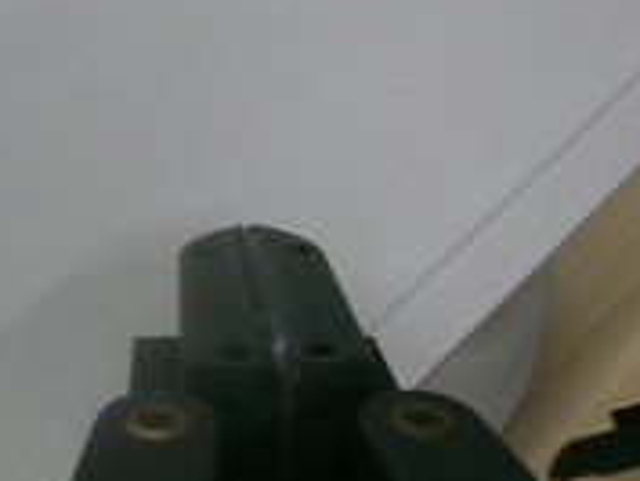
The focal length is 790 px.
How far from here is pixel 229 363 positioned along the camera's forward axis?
0.075m

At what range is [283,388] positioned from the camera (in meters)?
0.075

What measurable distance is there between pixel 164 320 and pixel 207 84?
4.2cm

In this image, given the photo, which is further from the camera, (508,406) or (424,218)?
(508,406)

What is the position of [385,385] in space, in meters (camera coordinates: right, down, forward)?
(0.006, 0.014, 0.078)

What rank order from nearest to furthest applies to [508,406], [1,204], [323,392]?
1. [323,392]
2. [1,204]
3. [508,406]

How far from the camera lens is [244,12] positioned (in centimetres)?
13.9

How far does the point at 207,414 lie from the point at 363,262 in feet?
0.188

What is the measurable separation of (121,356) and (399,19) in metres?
0.077

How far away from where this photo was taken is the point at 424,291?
0.399 feet

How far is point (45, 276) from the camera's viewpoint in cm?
11.4

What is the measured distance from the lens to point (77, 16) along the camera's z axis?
0.134 metres

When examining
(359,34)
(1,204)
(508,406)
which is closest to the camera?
(1,204)

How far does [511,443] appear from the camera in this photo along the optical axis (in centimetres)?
28.9

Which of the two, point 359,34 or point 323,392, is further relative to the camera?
point 359,34

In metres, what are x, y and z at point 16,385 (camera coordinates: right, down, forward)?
(-0.043, 0.021, 0.106)

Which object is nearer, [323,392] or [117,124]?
[323,392]

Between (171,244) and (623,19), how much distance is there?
0.293 ft

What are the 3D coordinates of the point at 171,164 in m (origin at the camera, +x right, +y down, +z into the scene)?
(-0.024, -0.012, 0.125)

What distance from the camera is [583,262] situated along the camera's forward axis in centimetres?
32.4

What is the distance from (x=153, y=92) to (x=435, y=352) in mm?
62

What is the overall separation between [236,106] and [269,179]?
0.57 inches

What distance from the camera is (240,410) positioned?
0.075 metres
